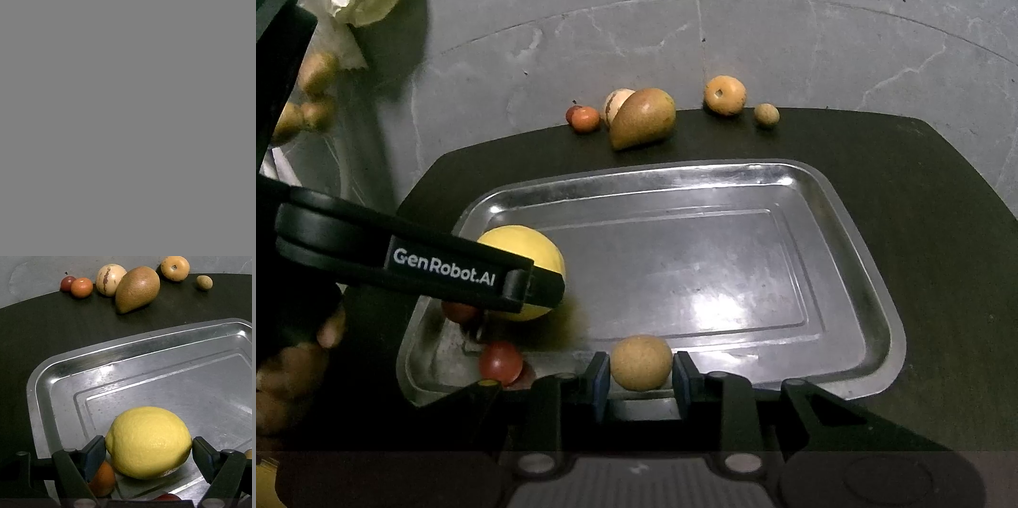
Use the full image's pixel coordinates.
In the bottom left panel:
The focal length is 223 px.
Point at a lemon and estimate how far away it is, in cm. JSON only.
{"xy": [148, 442], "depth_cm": 14.0}
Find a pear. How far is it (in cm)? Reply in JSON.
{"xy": [138, 288], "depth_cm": 26.8}
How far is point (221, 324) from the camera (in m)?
0.287
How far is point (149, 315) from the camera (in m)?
0.303
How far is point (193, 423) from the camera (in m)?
0.220
